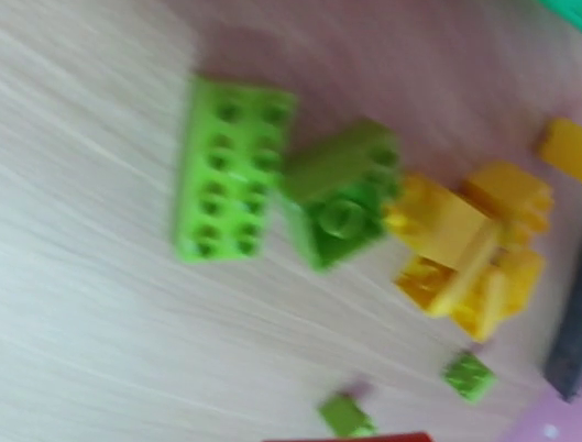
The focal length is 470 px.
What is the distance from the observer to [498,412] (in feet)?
1.643

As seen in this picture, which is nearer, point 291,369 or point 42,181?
point 42,181

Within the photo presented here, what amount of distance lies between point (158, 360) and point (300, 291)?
7.6 cm

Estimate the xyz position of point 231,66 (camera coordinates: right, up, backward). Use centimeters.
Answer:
(-2.2, 5.4, -15.5)

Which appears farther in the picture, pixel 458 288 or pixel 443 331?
pixel 443 331

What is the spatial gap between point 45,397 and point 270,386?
126mm

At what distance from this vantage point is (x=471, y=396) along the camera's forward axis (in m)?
0.331

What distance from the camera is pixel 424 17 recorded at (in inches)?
7.09

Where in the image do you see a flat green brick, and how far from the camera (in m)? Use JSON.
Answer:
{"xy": [234, 172], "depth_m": 0.153}

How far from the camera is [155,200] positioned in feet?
0.544

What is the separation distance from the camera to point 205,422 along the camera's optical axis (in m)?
0.236

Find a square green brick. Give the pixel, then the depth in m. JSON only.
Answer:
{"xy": [341, 196], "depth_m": 0.156}

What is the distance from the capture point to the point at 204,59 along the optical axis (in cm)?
14.9

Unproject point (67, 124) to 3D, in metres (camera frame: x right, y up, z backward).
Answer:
(-0.074, 0.033, -0.136)

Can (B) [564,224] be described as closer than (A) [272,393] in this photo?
No

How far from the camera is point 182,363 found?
0.208 meters

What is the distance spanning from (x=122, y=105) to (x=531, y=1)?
0.683 ft

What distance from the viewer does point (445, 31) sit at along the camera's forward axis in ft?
0.620

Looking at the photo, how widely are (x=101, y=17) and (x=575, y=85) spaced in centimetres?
28.2
